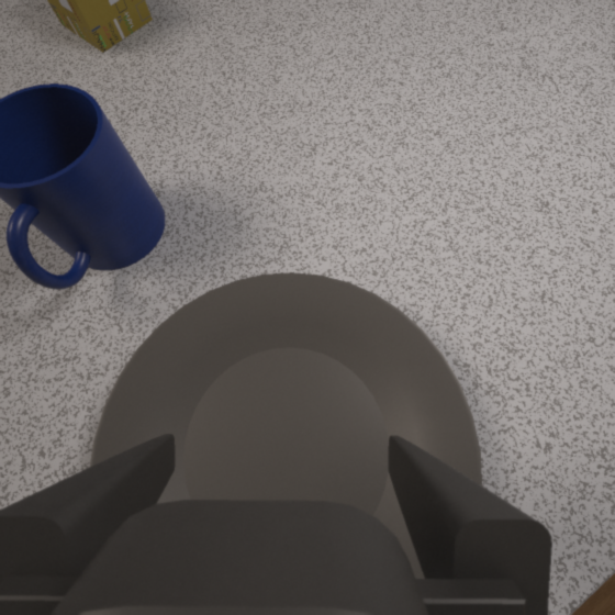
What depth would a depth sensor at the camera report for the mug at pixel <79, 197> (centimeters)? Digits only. 22.8
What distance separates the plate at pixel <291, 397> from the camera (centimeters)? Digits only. 25.3
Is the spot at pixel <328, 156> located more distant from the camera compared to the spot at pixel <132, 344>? Yep.
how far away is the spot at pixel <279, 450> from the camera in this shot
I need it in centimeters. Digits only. 24.1
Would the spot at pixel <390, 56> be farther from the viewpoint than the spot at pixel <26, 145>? Yep.
